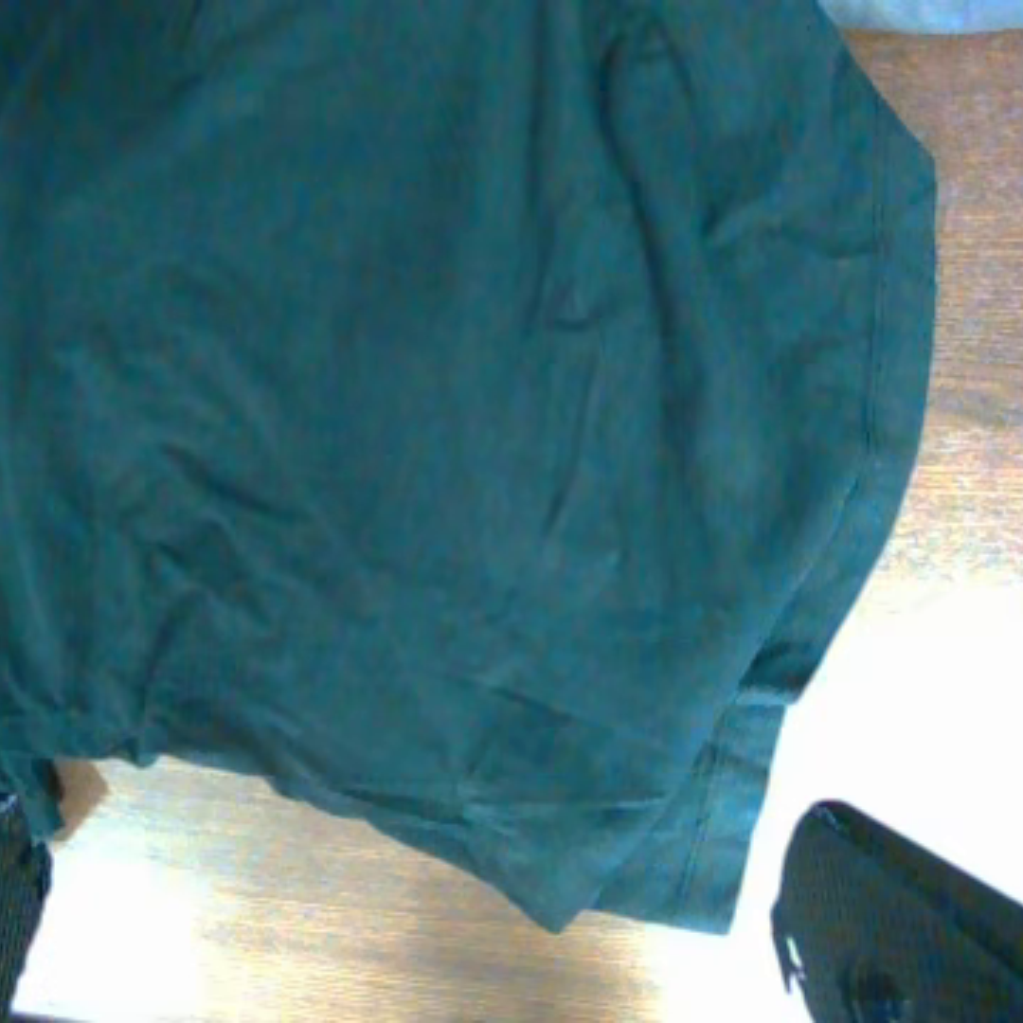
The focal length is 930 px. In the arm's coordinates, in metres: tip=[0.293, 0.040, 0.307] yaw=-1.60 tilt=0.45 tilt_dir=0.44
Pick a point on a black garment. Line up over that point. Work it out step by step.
Black garment: at (345, 356)
Going straight down, the gripper lands at: (567, 569)
Error right in the picture ≈ -0.100 m
Error up in the picture ≈ 0.093 m
Picture right, in the arm's axes = (cos(yaw), sin(yaw)) = (cos(-1.60), sin(-1.60)) = (-0.029, -1.000)
Picture up, in the arm's axes = (-sin(yaw), cos(yaw)) = (1.000, -0.029)
Move = error right × picture right + error up × picture up = -0.100 × (-0.029, -1.000) + 0.093 × (1.000, -0.029) = (0.096, 0.097) m
New position = tip + move = (0.293, 0.040) + (0.096, 0.097) = (0.389, 0.137) m
Distance to move = √(0.096² + 0.097²) = 0.136 m
Already lined up (within 0.02 m)? 0.136 ≥ 0.02, so no
